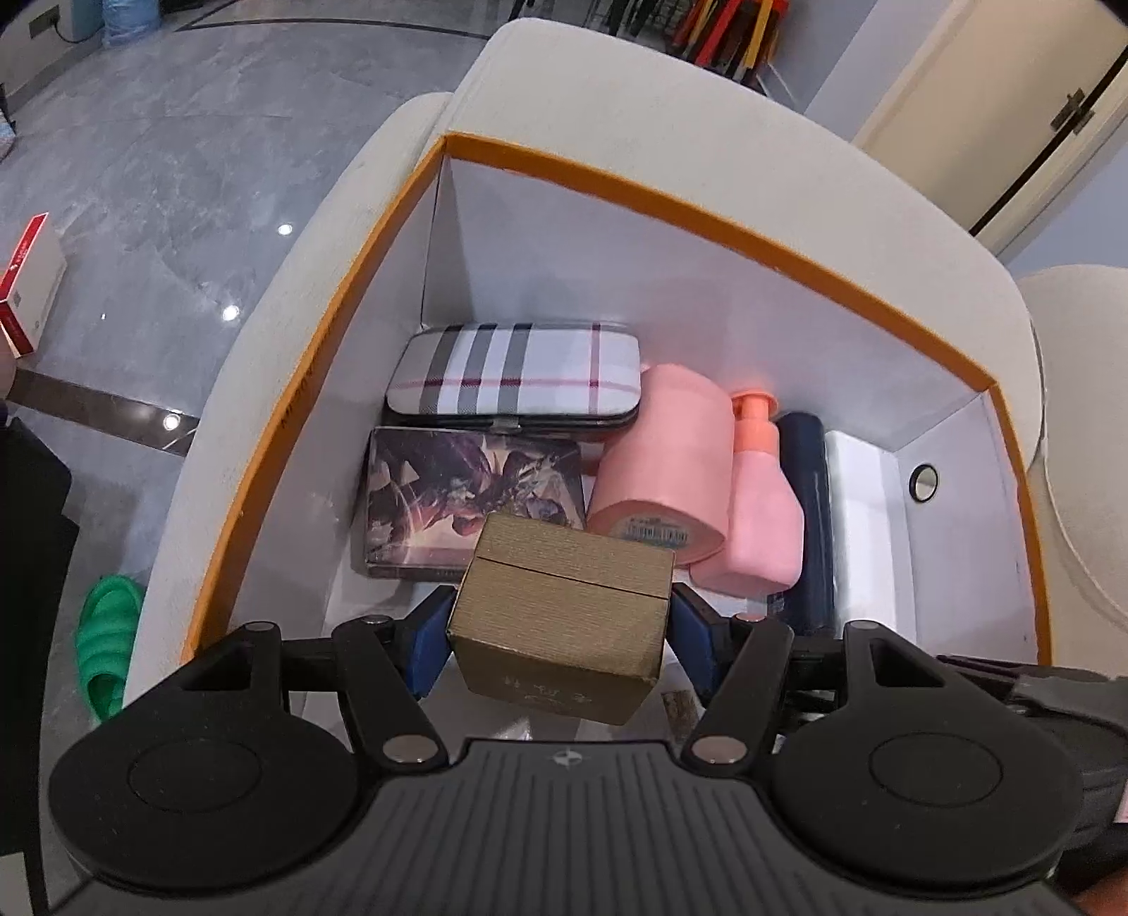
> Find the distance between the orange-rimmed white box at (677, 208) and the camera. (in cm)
About 17.0 centimeters.
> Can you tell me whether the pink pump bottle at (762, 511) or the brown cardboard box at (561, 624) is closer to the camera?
The brown cardboard box.
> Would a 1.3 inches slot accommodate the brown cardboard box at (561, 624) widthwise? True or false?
False.
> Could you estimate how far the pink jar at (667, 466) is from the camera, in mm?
About 185 millimeters.
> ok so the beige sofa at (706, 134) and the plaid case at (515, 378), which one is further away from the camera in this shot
The beige sofa.
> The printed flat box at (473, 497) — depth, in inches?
About 7.3 inches.
